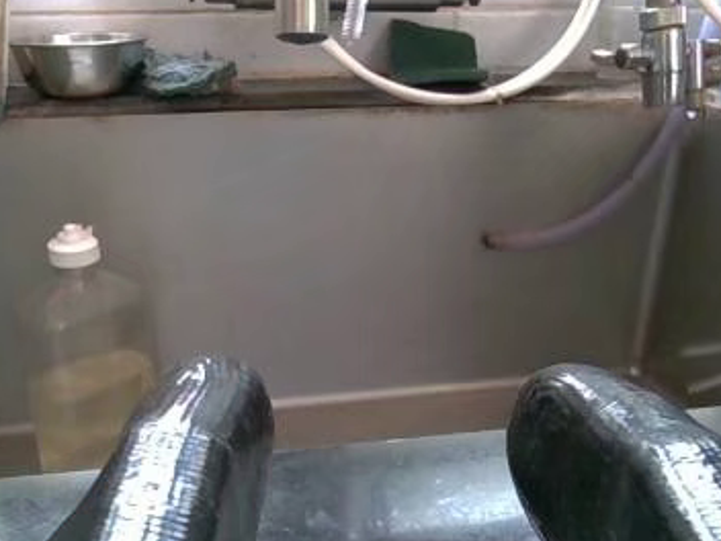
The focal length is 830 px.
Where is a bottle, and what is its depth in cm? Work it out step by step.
Pixel: (95, 371)
Endpoints: (38, 348), (149, 345)
Apparent span = √((149 − 38)² + (348 − 345)²) = 111 px
Real span ≈ 6.7 cm
Depth = focal length × real span / apparent span = 830 × 6.7 / 111 = 50.1 cm
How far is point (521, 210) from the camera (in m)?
0.589
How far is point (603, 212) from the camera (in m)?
0.599
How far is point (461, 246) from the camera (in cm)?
59.1
